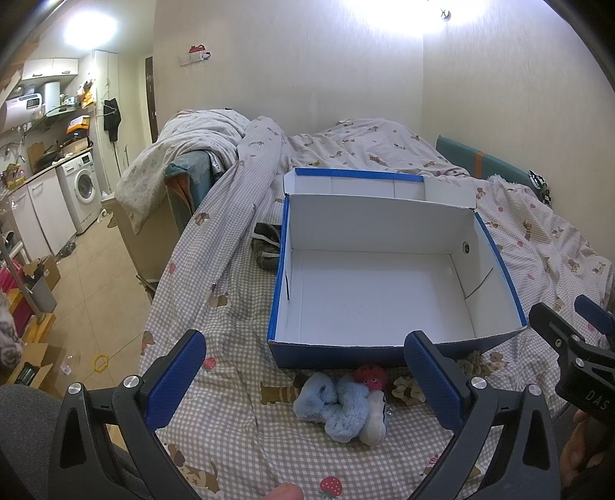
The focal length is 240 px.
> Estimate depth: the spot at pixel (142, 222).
Around 26.2 inches.
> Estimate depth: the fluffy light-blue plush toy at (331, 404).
Around 9.1 inches.
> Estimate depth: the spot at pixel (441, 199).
Around 18.8 inches.
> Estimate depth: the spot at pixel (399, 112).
Around 60.8 inches.
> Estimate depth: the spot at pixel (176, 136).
Around 26.0 inches.
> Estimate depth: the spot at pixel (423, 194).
Around 22.1 inches.
